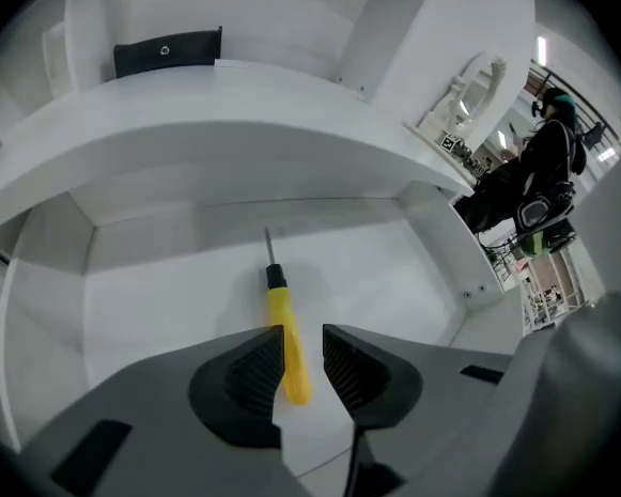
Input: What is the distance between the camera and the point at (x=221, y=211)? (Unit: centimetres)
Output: 16.0 centimetres
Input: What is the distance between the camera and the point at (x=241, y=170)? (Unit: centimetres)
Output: 13.7 centimetres
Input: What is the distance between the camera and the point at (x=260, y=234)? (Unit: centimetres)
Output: 16.4 centimetres
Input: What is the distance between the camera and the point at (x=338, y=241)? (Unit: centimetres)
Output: 19.9 centimetres
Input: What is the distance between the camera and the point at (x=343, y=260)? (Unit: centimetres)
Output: 18.6 centimetres
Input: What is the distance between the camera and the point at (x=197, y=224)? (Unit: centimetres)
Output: 14.2 centimetres
